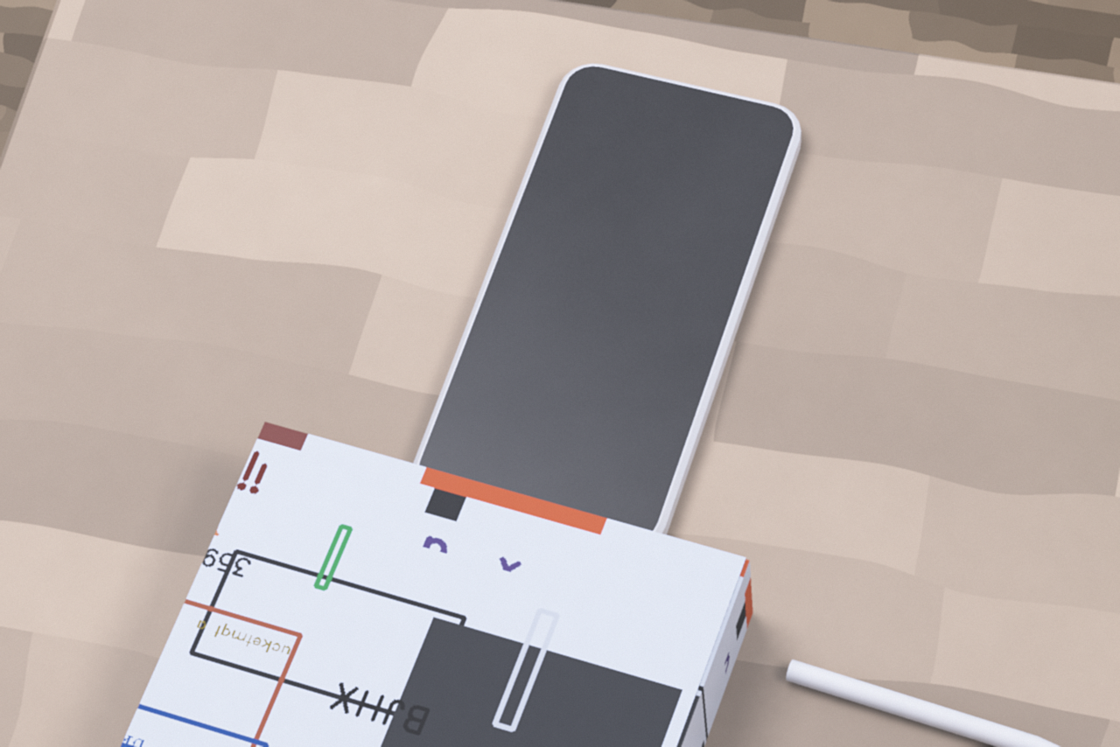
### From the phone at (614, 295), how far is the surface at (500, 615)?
Looks like 4.5 inches.

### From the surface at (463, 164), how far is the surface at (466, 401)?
Looks like 3.3 inches.

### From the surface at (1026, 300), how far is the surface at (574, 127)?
Looks like 5.4 inches.

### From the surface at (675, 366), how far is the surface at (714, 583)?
Looks like 3.2 inches.

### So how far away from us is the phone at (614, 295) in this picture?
About 40.7 inches from the camera.

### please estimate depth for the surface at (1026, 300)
Its depth is about 40.6 inches.

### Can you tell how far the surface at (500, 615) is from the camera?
The depth is 37.8 inches.

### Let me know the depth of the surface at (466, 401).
Looks like 40.1 inches.

